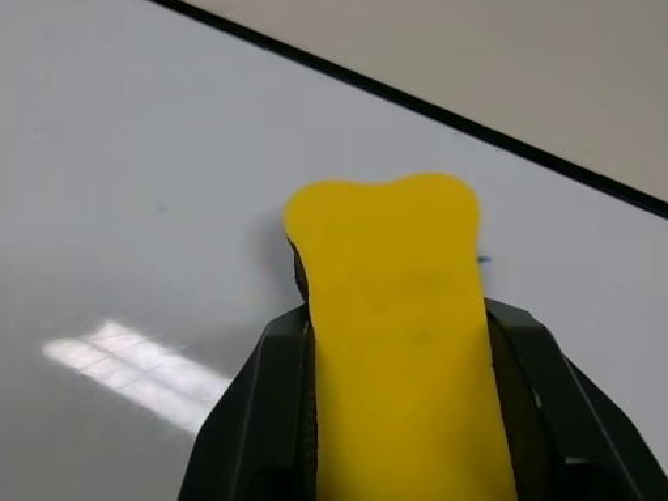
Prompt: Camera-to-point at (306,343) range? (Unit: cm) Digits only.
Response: 8.0

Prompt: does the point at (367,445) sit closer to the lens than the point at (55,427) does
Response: yes

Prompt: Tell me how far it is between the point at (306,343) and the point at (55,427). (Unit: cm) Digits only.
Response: 5.7

